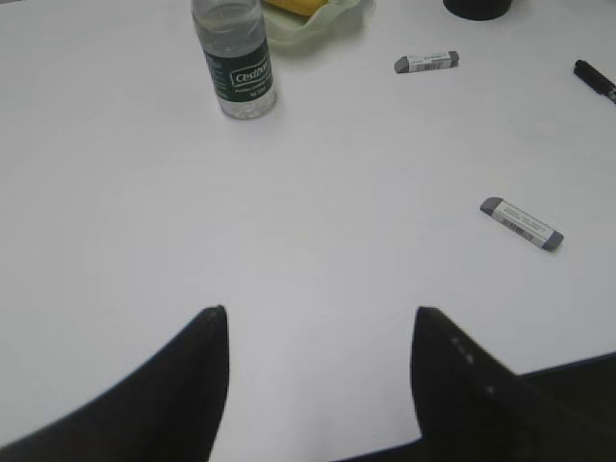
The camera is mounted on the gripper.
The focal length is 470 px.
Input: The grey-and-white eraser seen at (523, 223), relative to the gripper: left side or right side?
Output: right
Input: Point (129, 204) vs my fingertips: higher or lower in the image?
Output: higher
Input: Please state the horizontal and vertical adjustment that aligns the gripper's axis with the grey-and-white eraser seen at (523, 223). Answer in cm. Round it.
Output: 17 centimetres to the right, 7 centimetres down
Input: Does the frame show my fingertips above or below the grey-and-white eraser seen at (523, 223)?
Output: below
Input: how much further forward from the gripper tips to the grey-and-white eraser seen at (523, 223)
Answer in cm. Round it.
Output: approximately 26 centimetres
